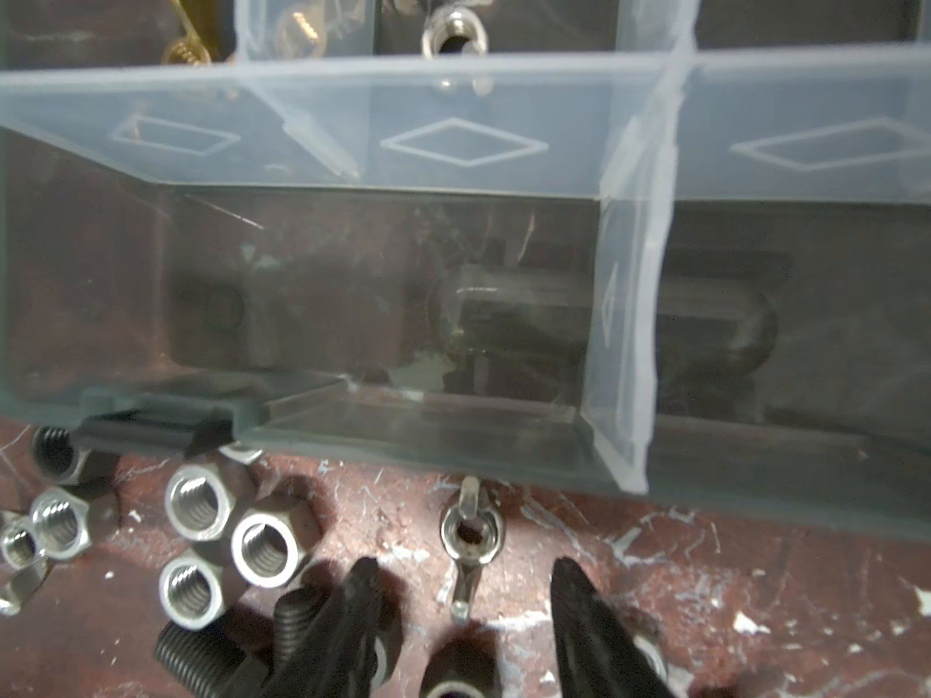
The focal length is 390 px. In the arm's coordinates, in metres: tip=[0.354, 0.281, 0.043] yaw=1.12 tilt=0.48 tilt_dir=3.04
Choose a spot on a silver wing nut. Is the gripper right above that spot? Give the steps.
Silver wing nut: at (466, 531)
Where the gripper would land: (473, 516)
Error right in the picture ≈ -0.002 m
Error up in the picture ≈ -0.004 m
Picture right, in the arm's axes = (cos(yaw), sin(yaw)) = (cos(1.12), sin(1.12)) = (0.436, 0.900)
Picture up, in the arm's axes = (-sin(yaw), cos(yaw)) = (-0.900, 0.436)
Move = error right × picture right + error up × picture up = -0.002 × (0.436, 0.900) + (-0.004) × (-0.900, 0.436) = (0.003, -0.004) m
New position = tip + move = (0.354, 0.281) + (0.003, -0.004) = (0.357, 0.277) m
Distance to move = √(0.003² + (-0.004)²) = 0.005 m
Lined up (within 0.02 m)? 0.005 < 0.02, so yes
